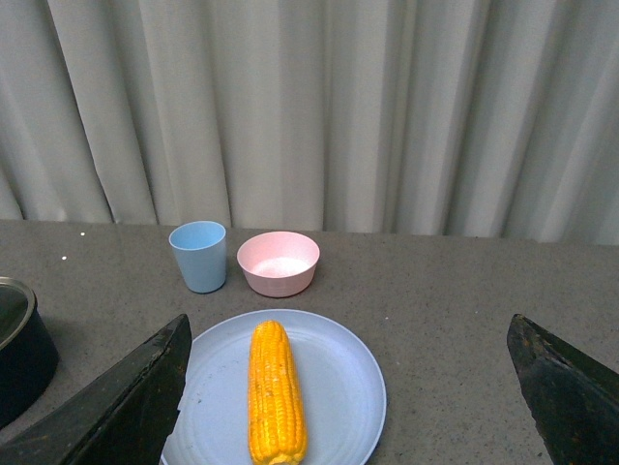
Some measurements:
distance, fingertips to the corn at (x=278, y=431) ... 0.263 meters
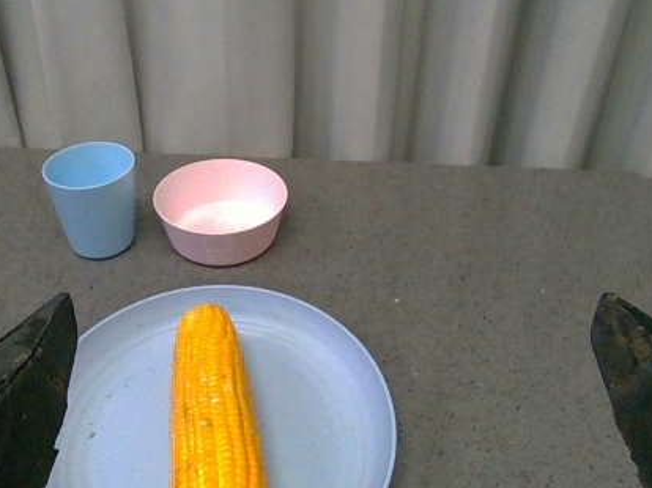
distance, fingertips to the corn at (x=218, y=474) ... 0.267 meters
